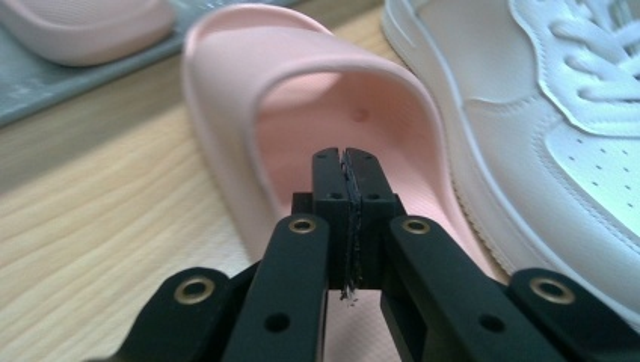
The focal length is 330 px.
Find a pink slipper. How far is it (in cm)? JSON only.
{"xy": [292, 94], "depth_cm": 19.1}
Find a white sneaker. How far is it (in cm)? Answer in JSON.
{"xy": [527, 70], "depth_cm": 14.6}
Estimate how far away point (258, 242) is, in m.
0.149
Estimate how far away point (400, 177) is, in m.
0.163
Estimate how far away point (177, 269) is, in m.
0.150
